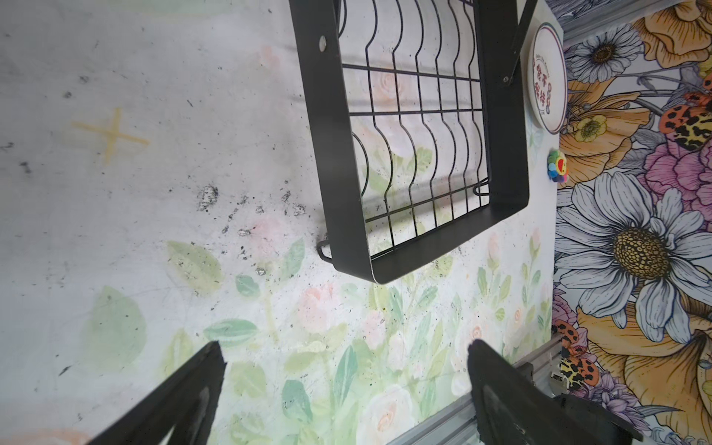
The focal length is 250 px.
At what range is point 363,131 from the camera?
0.821 feet

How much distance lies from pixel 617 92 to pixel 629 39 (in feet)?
0.365

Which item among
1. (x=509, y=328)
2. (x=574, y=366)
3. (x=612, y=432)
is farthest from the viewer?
(x=574, y=366)

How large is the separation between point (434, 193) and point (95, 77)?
0.314 meters

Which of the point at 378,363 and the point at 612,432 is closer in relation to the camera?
the point at 378,363

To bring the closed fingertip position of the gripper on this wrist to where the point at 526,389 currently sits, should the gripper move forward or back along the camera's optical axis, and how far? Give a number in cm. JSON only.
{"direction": "back", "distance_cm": 2.4}

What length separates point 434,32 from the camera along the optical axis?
29.8cm

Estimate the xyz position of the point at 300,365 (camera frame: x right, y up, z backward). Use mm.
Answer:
(-41, -125, -220)

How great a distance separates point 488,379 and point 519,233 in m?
0.488

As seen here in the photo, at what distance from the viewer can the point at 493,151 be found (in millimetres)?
344

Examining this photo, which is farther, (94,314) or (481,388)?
(94,314)

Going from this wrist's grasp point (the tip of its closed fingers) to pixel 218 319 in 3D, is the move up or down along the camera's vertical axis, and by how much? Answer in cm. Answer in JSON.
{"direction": "down", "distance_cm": 2.1}

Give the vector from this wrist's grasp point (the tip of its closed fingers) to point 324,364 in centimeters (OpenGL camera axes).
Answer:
(-2.0, -8.0, -13.9)

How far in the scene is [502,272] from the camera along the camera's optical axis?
0.442 meters

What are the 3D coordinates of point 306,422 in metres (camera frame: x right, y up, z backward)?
(-0.037, -0.174, -0.224)

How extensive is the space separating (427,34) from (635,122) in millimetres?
616

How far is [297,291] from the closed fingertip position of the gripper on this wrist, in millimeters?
130

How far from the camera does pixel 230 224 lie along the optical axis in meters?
0.185

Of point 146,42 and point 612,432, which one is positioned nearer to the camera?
point 146,42

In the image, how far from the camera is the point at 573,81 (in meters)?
0.653

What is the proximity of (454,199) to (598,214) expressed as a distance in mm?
523

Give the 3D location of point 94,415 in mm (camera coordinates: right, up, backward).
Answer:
(-147, -110, -145)

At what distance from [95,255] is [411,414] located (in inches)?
13.62

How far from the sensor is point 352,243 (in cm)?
17.5

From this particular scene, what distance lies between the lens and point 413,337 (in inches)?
12.04

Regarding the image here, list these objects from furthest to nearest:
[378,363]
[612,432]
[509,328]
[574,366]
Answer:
1. [574,366]
2. [509,328]
3. [612,432]
4. [378,363]

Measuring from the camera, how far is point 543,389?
56.4cm
